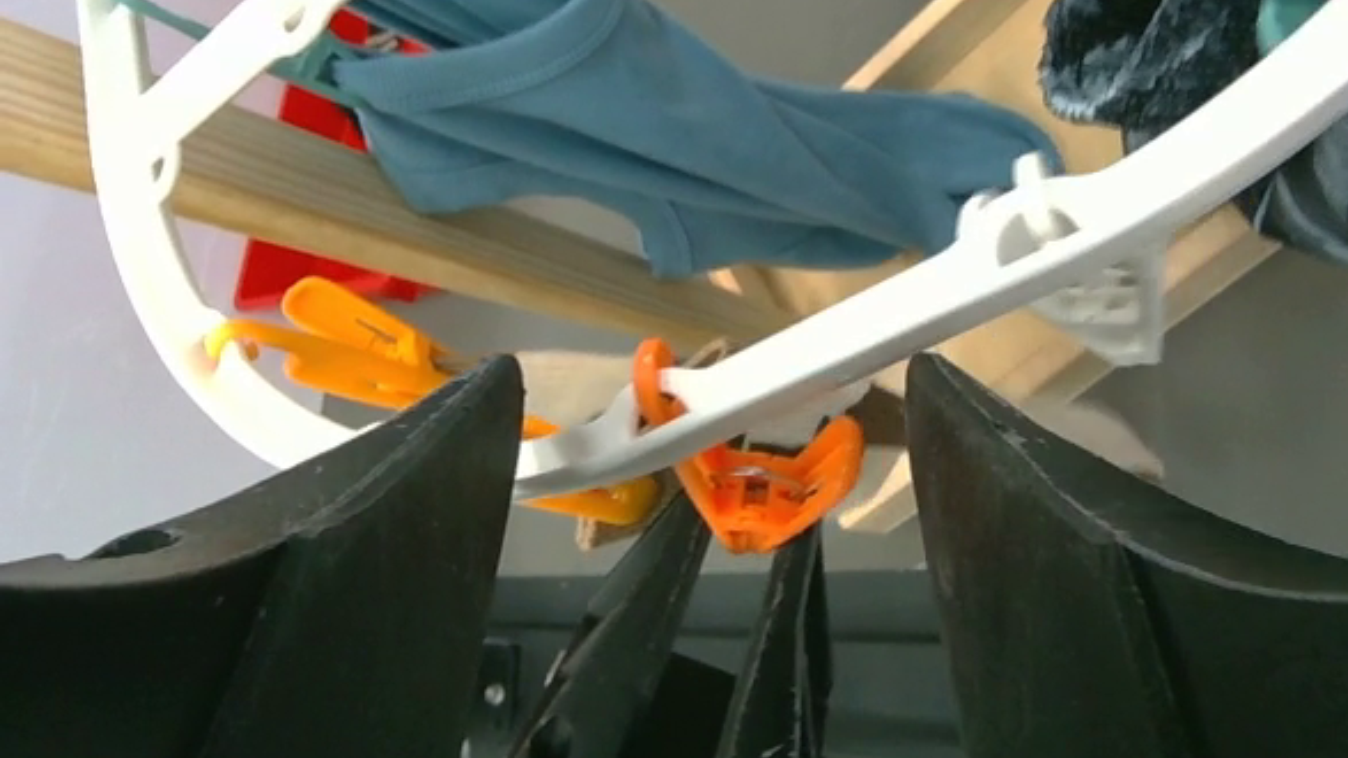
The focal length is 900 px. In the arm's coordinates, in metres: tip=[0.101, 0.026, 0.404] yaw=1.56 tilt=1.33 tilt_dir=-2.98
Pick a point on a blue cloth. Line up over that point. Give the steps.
Blue cloth: pixel (621, 127)
Going straight down, the gripper lands at: (830, 414)
Error right in the image ~ -0.112 m
Error up in the image ~ 0.130 m
Image right, in the arm's axes = (cos(yaw), sin(yaw)) = (cos(1.56), sin(1.56)) = (0.011, 1.000)
Image up, in the arm's axes = (-sin(yaw), cos(yaw)) = (-1.000, 0.011)
Move = error right * image right + error up * image up = -0.112 * (0.011, 1.000) + 0.130 * (-1.000, 0.011) = (-0.131, -0.111) m
Goal = tip + move = (0.101, 0.026) + (-0.131, -0.111) = (-0.030, -0.085) m
Length of the move = sqrt((-0.131)**2 + (-0.111)**2) = 0.172 m
Lined up before moving (within 0.02 m)? 0.172 >= 0.02, so no
